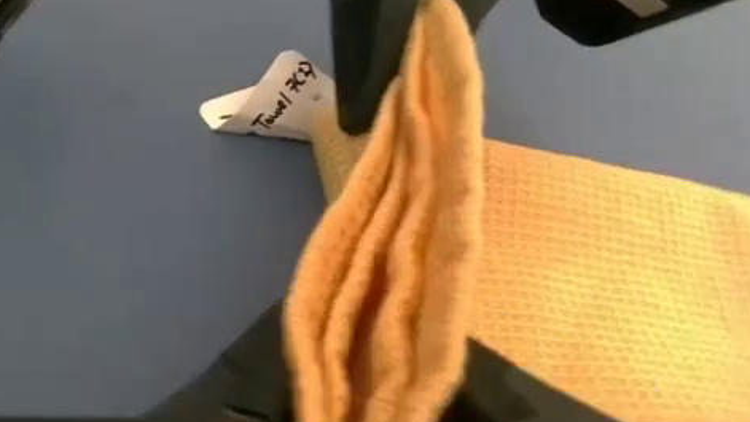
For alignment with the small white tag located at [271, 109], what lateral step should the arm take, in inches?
Left: 0.8 in
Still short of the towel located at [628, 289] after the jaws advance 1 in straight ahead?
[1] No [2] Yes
2
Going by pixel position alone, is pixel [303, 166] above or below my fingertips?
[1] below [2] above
2
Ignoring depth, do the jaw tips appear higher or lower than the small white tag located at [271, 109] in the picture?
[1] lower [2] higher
1
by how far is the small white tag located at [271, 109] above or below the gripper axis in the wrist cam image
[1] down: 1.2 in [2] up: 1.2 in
2
